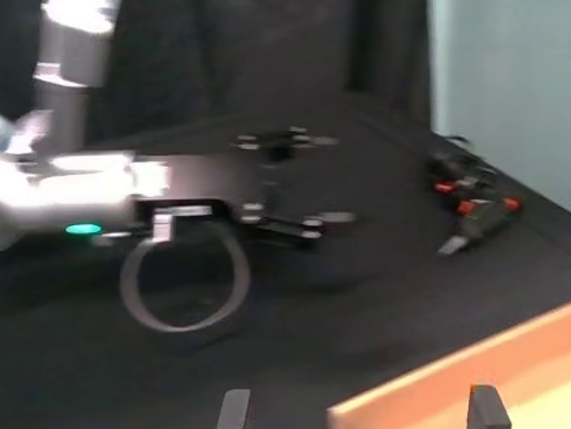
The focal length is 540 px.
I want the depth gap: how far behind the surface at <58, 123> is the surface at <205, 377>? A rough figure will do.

Along the depth axis, the surface at <205, 377> lies beyond the surface at <58, 123> by 5 cm.

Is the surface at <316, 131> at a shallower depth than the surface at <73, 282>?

No.

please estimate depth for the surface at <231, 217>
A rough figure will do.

Relative to the camera, the surface at <231, 217> sits at a depth of 37 cm.

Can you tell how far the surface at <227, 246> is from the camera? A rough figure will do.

The estimated depth of the surface at <227, 246> from the camera is 51 cm.

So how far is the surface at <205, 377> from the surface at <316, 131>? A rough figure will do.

Between the surface at <205, 377> and the surface at <316, 131>, the distance is 42 cm.

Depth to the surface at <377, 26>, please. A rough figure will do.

The camera is separated from the surface at <377, 26> by 96 cm.

